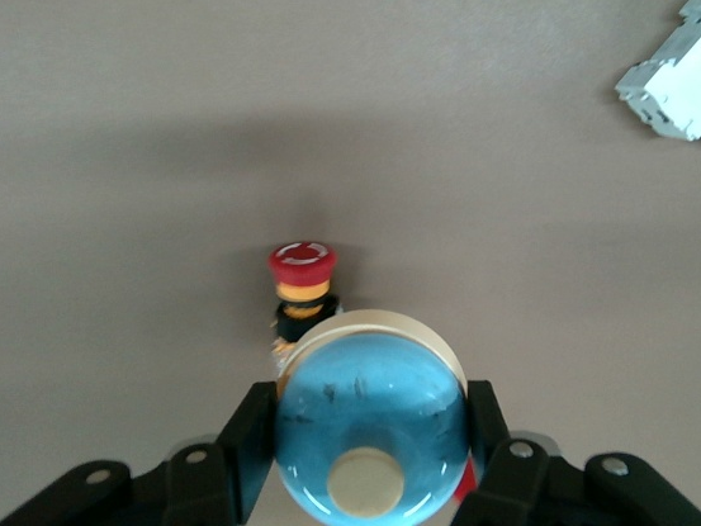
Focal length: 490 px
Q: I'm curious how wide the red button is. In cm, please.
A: about 3.6 centimeters
